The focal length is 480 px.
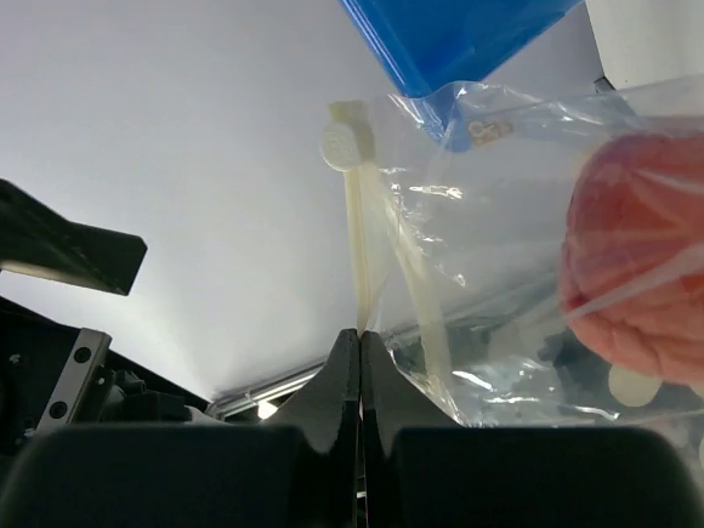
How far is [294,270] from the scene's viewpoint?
2.324 ft

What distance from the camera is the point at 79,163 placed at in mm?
570

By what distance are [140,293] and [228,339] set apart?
168 millimetres

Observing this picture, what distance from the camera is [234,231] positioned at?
0.650 meters

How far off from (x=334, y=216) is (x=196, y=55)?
252 millimetres

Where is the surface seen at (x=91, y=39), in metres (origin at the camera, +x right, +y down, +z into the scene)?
(-0.259, -0.223, 0.480)

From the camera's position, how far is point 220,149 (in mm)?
566

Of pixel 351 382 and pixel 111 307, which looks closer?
pixel 351 382

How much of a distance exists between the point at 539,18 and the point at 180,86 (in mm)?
461

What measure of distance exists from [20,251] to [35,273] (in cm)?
2.6

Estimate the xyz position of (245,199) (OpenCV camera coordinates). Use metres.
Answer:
(-0.136, -0.082, 0.616)

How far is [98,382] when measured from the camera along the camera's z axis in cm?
19.0

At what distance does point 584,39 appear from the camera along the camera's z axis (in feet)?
1.638

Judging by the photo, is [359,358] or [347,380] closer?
[347,380]

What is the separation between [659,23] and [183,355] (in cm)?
80.8

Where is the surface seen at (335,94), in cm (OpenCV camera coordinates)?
(-1.8, -18.8, 53.1)

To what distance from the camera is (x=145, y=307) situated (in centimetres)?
75.5

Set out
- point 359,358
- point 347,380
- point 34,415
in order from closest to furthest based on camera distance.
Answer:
1. point 347,380
2. point 359,358
3. point 34,415

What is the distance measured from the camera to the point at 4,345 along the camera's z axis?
18.6 centimetres

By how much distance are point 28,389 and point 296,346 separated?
67.1 centimetres

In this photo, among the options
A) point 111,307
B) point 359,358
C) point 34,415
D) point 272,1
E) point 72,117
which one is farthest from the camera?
point 111,307

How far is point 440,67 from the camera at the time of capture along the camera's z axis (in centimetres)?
14.2
